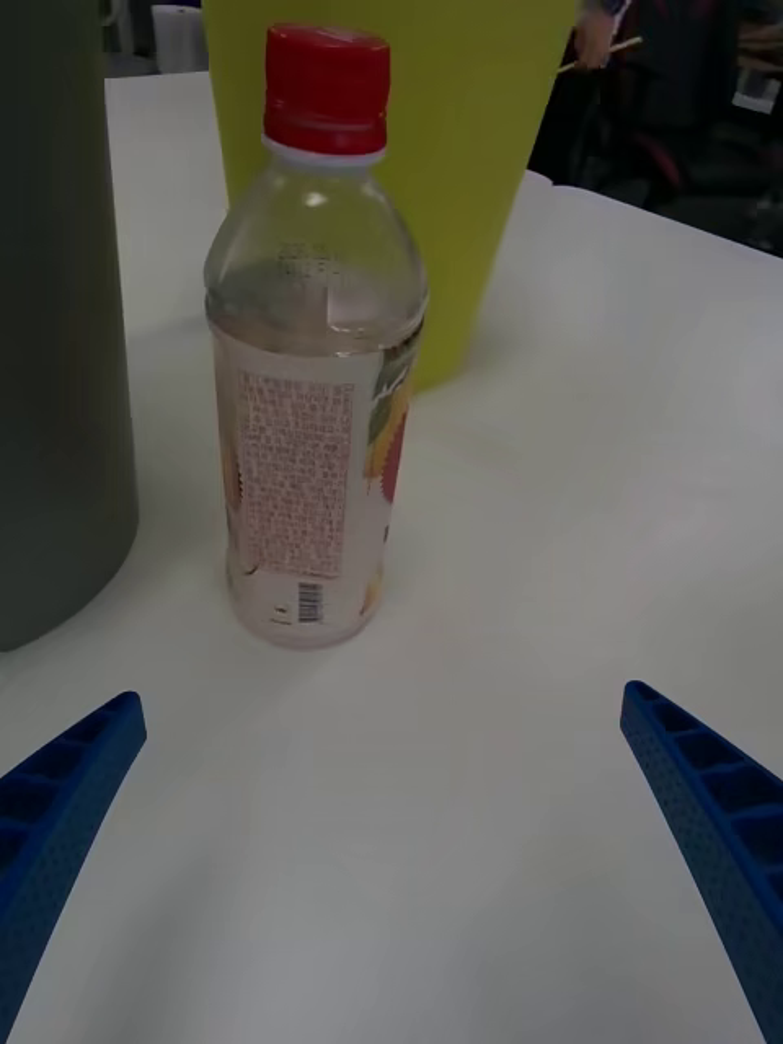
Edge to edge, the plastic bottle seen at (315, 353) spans 6.1 cm.
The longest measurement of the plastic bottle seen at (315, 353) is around 20.7 cm.
